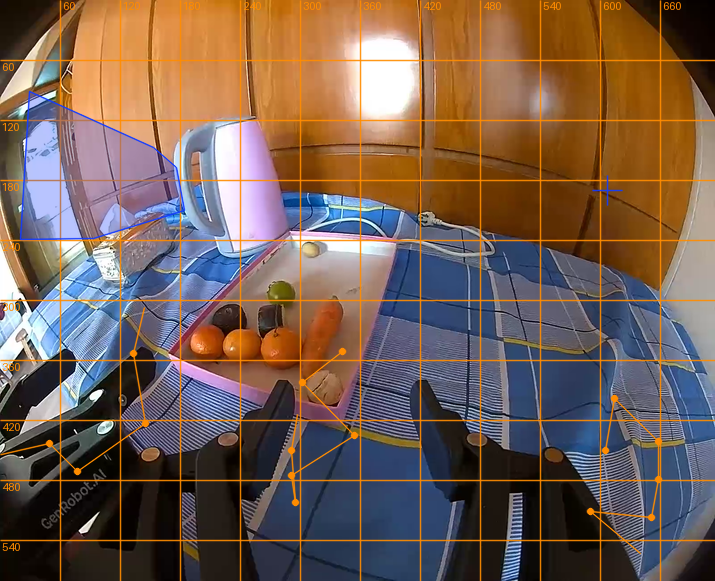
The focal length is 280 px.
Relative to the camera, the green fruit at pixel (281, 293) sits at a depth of 0.315 m.
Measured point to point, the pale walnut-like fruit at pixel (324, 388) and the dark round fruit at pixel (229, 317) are 0.146 m apart.
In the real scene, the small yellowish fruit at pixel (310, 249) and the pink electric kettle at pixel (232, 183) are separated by 0.168 m, point to point.
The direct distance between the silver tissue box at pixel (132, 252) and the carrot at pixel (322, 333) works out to 0.459 m.
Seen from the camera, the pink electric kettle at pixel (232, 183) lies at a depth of 0.369 m.
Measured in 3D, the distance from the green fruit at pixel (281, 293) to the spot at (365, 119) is 0.398 m.
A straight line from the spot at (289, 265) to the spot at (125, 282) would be 0.361 m long.
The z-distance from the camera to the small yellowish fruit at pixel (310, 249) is 0.418 m.
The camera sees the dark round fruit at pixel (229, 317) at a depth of 0.284 m.
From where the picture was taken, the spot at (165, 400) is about 0.221 m away.
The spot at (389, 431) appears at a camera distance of 0.207 m.
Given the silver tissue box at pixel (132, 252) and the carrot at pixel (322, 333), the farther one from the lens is the silver tissue box.
